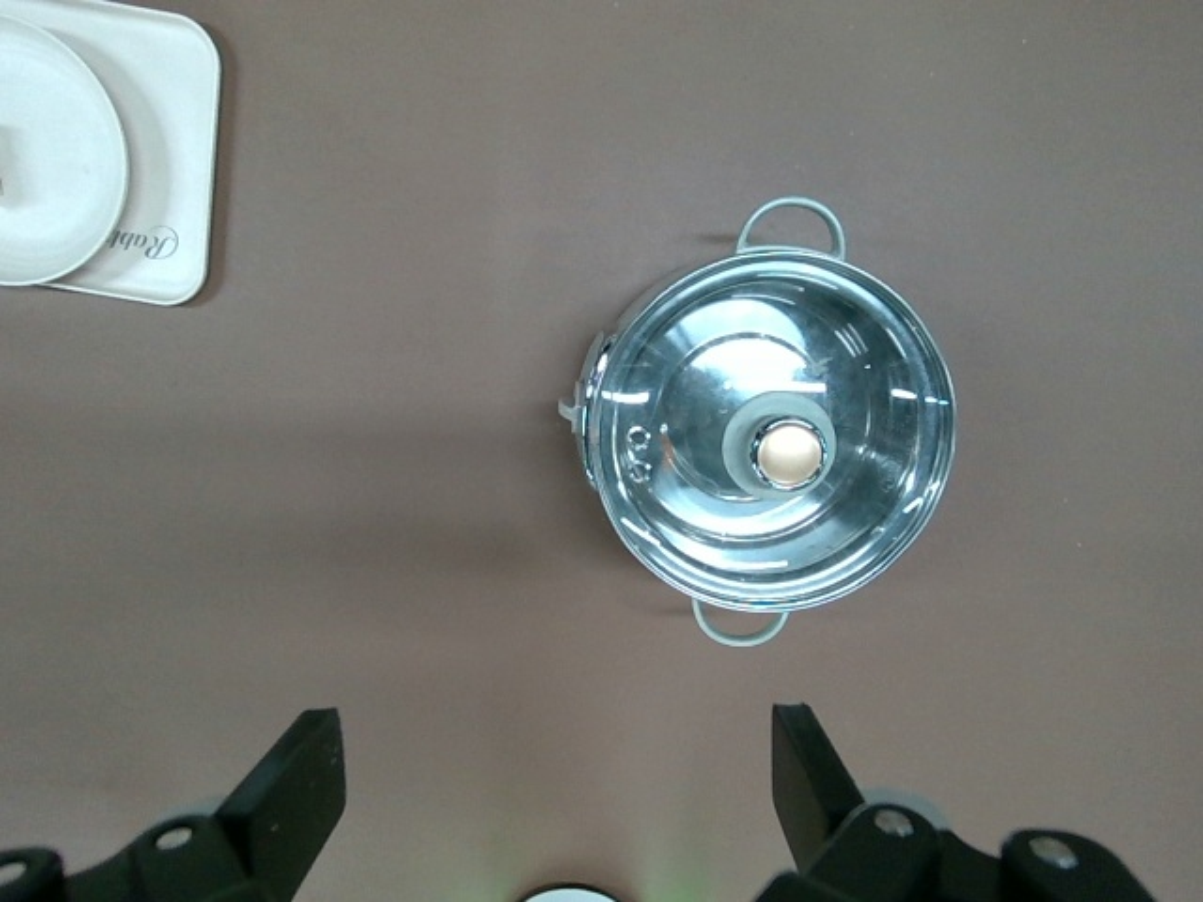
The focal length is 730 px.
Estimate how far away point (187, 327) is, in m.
0.60
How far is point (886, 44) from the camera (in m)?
0.55
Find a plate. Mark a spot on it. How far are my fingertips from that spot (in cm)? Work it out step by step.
Where the fingertips would meet: at (558, 718), depth ≈ 16.4 cm
Plate: at (64, 160), depth ≈ 57.2 cm
Ahead = object depth - fingertip depth = 57.2 - 16.4 = 40.8 cm
Right of the fingertips ≈ -41.9 cm
Down from the fingertips ≈ -29.3 cm
Straight-line distance = √(ahead² + right² + down²) = √(40.8² + (-41.9)² + (-29.3)²) = 65.4 cm
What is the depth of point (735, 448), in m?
0.45
